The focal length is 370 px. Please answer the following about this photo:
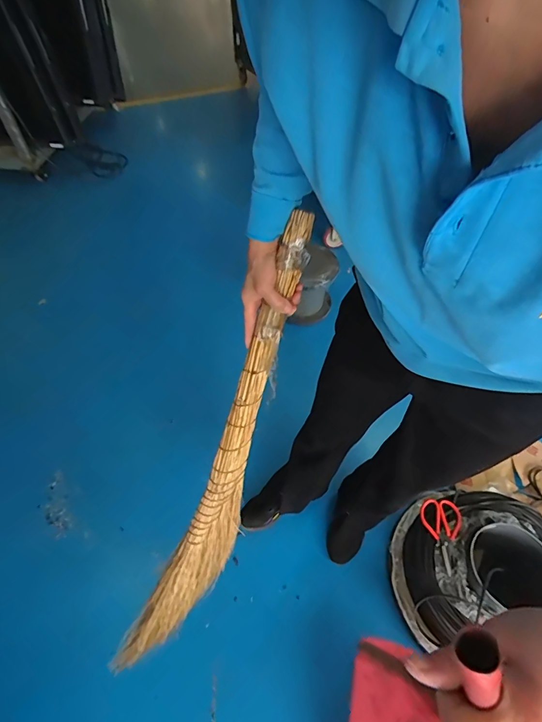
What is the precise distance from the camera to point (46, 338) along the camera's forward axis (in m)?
1.606

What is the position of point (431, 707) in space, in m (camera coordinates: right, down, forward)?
(0.275, 0.593, 0.638)

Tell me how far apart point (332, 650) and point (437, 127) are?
1.160 metres

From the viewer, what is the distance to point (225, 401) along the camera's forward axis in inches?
92.93

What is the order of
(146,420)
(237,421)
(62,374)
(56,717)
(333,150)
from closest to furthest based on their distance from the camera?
(333,150)
(237,421)
(56,717)
(62,374)
(146,420)

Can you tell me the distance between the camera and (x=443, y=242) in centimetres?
22.8

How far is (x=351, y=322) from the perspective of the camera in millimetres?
646

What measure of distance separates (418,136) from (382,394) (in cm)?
54.2

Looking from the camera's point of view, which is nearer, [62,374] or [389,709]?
[389,709]

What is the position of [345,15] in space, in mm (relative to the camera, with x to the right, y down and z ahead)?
(40, -186, 199)

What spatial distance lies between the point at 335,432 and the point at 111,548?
0.779 metres

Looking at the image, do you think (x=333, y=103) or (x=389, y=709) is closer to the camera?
(x=333, y=103)

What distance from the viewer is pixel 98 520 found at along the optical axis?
1.144m

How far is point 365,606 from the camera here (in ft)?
3.285

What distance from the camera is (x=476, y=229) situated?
8.30 inches

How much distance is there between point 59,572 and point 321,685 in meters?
0.744

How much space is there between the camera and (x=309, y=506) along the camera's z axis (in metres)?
1.094

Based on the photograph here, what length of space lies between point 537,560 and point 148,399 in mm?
1485

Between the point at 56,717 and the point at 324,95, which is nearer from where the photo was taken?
the point at 324,95

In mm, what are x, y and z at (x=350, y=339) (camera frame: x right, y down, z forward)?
(142, -38, 667)

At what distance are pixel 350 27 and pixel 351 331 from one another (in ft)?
1.584

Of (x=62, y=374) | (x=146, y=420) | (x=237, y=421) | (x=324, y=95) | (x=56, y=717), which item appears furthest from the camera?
(x=146, y=420)

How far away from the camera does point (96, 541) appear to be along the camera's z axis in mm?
1088
